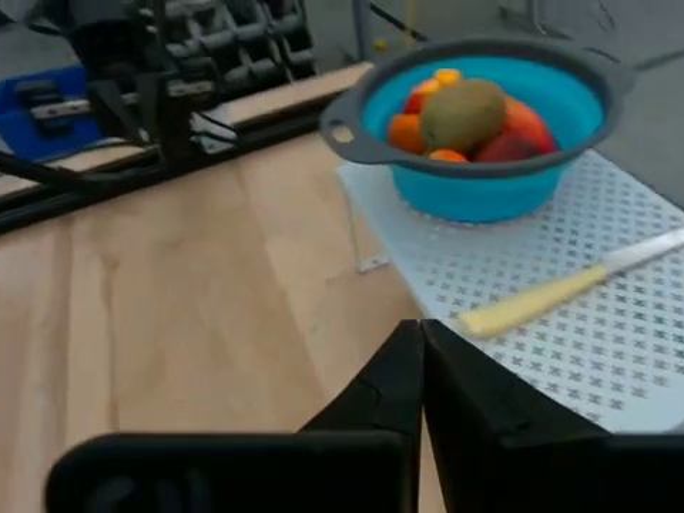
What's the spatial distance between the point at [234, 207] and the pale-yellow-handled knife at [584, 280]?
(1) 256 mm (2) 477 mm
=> (2)
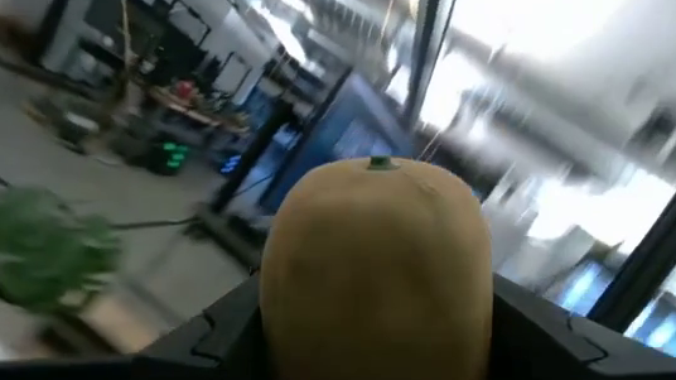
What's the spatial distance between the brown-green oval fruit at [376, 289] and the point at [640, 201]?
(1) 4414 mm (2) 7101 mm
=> (1)
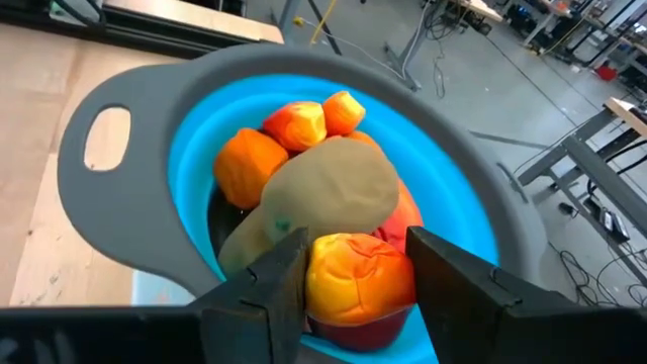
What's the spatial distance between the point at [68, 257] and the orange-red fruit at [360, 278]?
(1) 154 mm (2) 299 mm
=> (2)
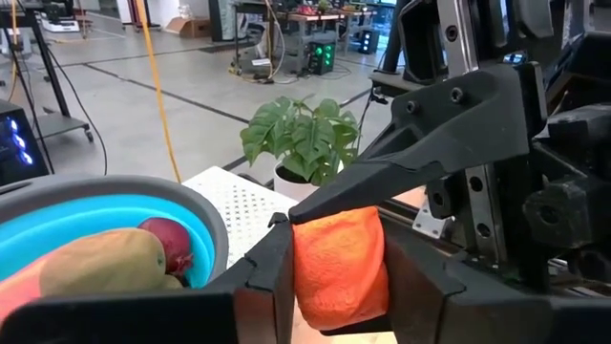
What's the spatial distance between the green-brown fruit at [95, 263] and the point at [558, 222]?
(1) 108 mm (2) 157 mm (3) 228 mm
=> (3)
